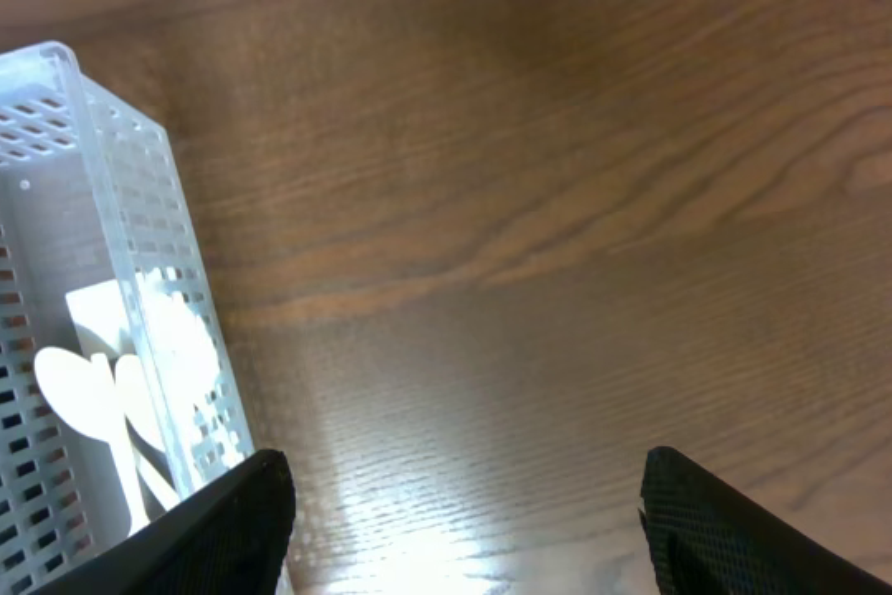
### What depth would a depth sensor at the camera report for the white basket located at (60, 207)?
317 mm

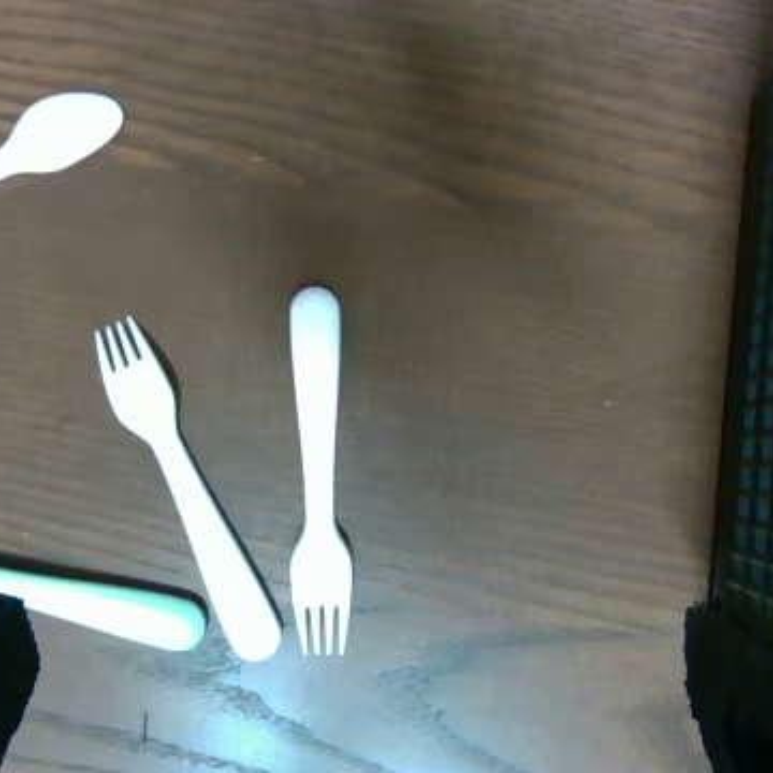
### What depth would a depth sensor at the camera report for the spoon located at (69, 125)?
318 mm

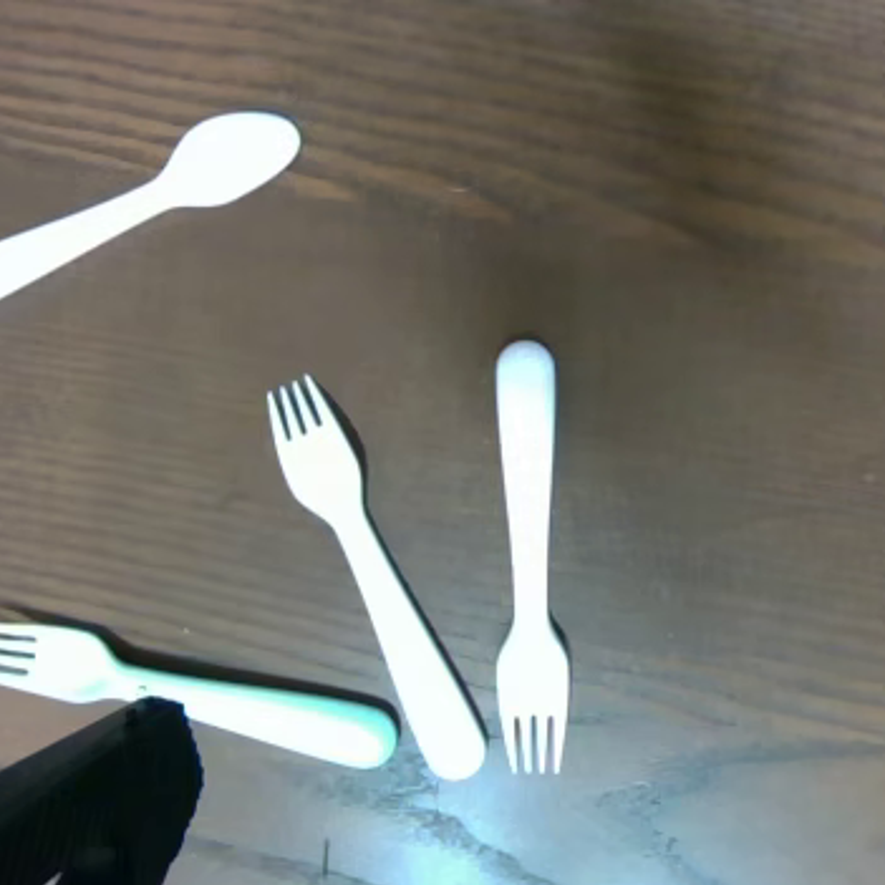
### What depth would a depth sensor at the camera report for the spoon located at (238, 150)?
318 mm

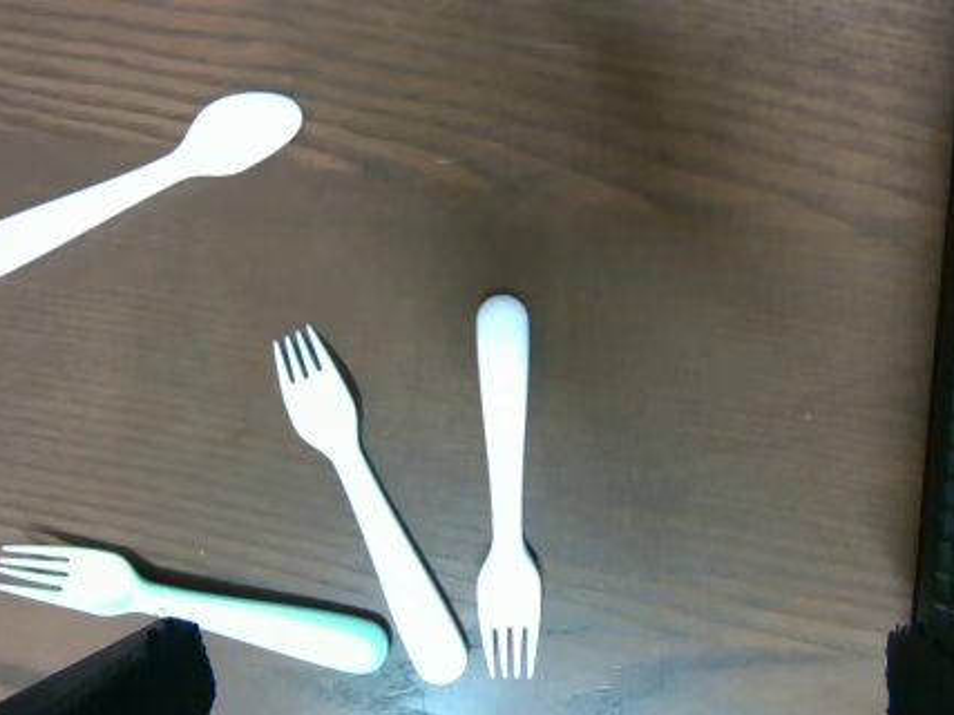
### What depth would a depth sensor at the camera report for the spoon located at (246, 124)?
317 mm

